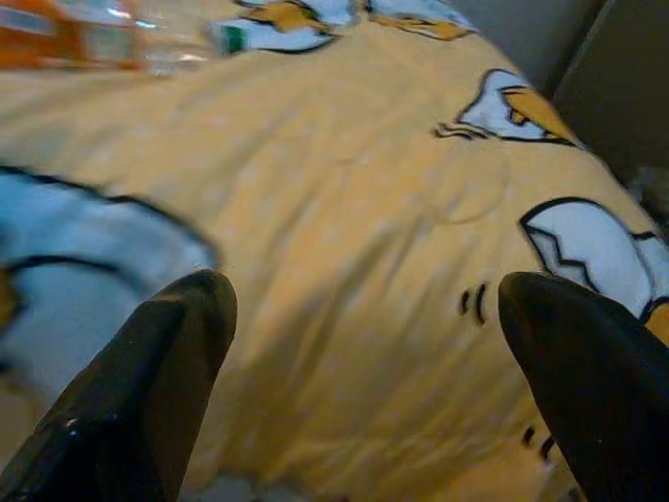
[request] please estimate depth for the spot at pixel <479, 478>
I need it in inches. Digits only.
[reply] 12.7
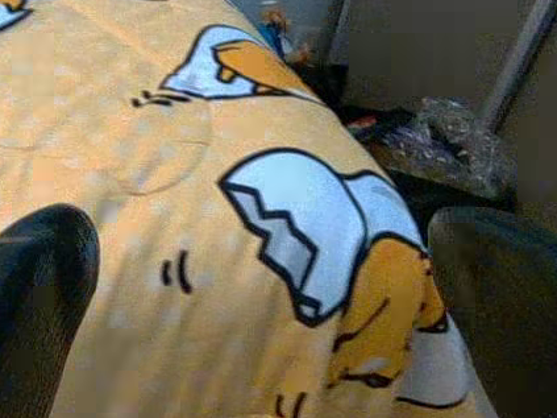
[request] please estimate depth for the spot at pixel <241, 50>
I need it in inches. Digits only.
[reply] 19.5
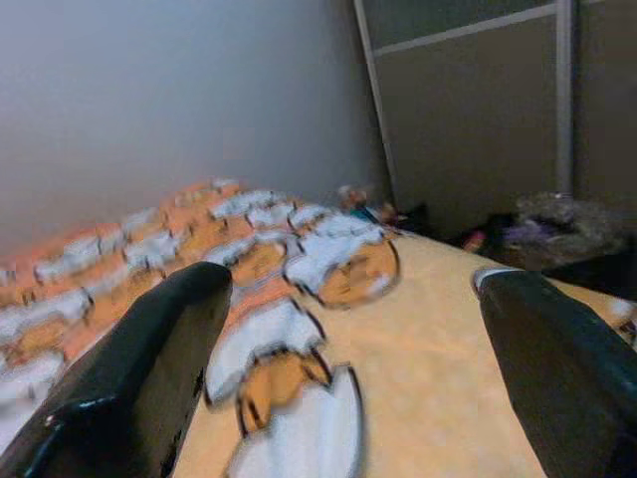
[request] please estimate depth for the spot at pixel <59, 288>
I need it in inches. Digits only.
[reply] 30.9
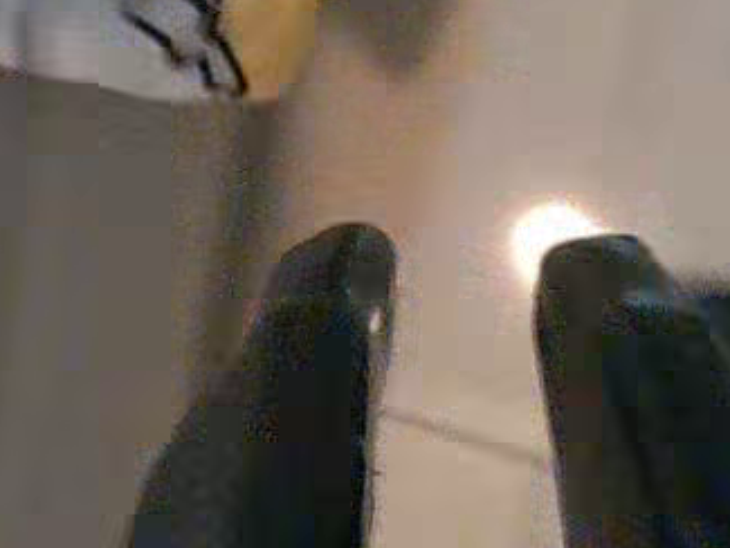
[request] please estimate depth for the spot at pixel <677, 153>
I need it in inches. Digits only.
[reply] 23.3
